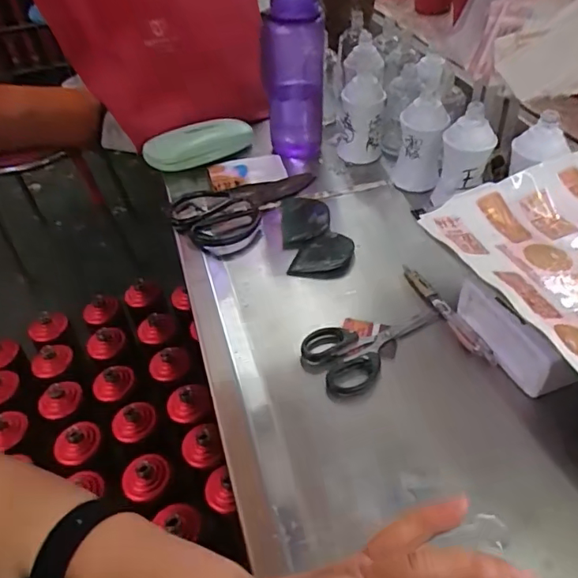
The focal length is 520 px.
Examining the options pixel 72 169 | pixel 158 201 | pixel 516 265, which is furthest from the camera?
pixel 72 169

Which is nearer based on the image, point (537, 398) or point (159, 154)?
point (537, 398)

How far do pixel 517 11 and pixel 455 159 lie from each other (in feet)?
0.522

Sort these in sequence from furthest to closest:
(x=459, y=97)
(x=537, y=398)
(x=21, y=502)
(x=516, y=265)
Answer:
(x=459, y=97) > (x=516, y=265) > (x=537, y=398) > (x=21, y=502)

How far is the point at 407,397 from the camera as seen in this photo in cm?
45.1

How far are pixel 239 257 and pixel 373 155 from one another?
268mm

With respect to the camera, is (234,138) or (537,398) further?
(234,138)

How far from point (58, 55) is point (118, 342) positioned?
5.827ft

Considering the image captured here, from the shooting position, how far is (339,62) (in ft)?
2.482

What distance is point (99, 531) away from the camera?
29.3cm

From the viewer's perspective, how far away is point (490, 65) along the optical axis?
19.91 inches

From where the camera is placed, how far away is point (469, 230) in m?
0.498

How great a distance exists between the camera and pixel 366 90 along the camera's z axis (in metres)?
0.656

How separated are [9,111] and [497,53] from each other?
4.327 ft

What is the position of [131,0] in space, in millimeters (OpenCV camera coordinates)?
(-193, -353, 642)

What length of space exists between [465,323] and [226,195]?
317 mm

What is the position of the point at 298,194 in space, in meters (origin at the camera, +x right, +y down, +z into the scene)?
(0.012, -0.115, 0.638)

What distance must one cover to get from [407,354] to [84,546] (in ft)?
0.959

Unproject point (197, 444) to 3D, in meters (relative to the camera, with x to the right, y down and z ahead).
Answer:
(-0.150, 0.255, 0.857)

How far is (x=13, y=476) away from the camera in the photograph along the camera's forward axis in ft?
1.081

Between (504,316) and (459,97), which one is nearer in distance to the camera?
(504,316)

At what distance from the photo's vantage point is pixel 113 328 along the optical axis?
3.451ft

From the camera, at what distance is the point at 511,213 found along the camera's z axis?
51.1 cm
